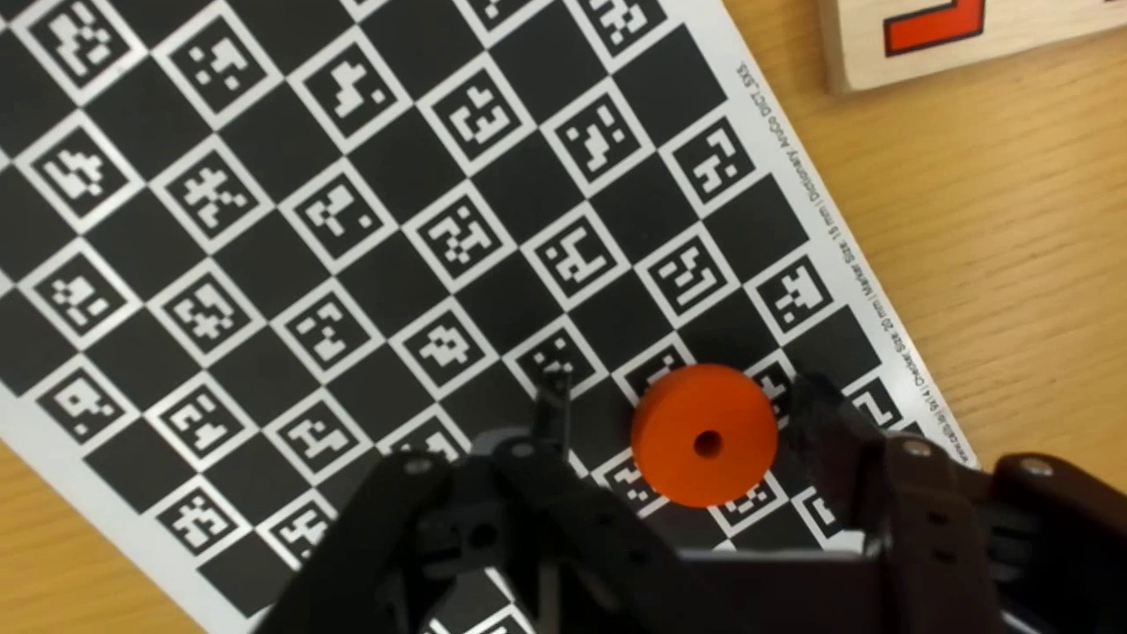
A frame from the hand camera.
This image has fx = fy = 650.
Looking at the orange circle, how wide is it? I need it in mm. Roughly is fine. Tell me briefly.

About 36mm.

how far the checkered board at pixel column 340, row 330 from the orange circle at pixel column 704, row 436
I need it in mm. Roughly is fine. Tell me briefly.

Estimated: 95mm.

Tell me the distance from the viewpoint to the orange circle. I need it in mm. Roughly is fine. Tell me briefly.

Around 165mm.

